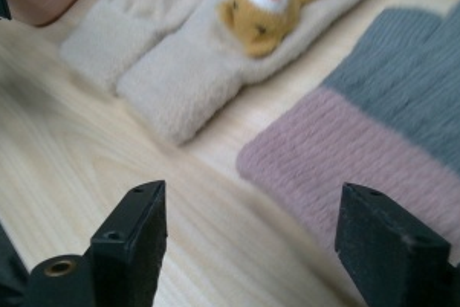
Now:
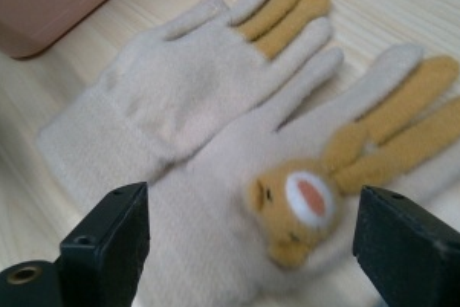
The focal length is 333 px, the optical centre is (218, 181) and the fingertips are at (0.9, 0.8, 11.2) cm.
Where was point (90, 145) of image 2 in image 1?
[100, 39]
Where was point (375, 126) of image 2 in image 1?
out of view
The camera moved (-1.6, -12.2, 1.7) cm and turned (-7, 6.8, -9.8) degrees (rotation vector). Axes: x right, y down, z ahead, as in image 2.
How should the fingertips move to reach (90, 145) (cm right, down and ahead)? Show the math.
Match in image 1: (100, 39)
Lens distortion: small
Corrected for the turn = (100, 39) rotated by (7, -6.8, 9.8) degrees = (77, -45)
Parallax in y = -45 - 145 = -190 px
Pixels from centre = -45 - 181 = -226 px
Depth = (focal length · move down - pixels from centre · move ahead) / parallax = (333 · (-12.2) - (-226) · 1.7) / (-190) = (-4062.6 - (-384.2)) / (-190) = -3678.4 / (-190) = 19.4 cm
Right of the camera = (x - centre x) · depth / focal length = (90 - 218) · 19.4 / 333 = -7.5 cm
Down from the camera = (y - centre y) · depth / focal length = (145 - 181) · 19.4 / 333 = -2.1 cm
Offset = (right, down, depth) - fingertips = (-7.5, -2.1, 19.4) - (0.9, 0.8, 11.2) = (-8.4, -2.9, 8.2) cm
Between the fingers? no
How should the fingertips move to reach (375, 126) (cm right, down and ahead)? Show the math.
Match in image 1: out of view, so can't triangulate
Depth by eye ≈ 16.5 cm
Right of the camera = (x - centre x) · depth / focal length = (375 - 218) · 16.5 / 333 = 7.8 cm
Down from the camera = (y - centre y) · depth / focal length = (126 - 181) · 16.5 / 333 = -2.7 cm
Offset = (right, down, depth) - fingertips = (7.8, -2.7, 16.5) - (0.9, 0.8, 11.2) = (6.9, -3.5, 5.3) cm
Between the fingers? no
